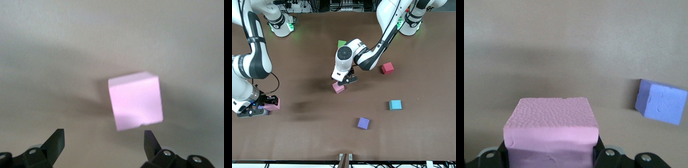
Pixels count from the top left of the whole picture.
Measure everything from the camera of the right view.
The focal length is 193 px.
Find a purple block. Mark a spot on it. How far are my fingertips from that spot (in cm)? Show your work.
Where the fingertips would meet: at (554, 133), depth ≈ 16.4 cm
Purple block: at (661, 100), depth ≈ 31.5 cm
Ahead = object depth − fingertip depth = 31.5 − 16.4 = 15.1 cm
Right of the fingertips ≈ 16.6 cm
Down from the fingertips ≈ 0.2 cm
Distance = √(ahead² + right² + down²) = √(15.1² + 16.6² + 0.2²) = 22.4 cm
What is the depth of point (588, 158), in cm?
11.8
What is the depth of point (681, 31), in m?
0.358
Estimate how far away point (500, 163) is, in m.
0.104
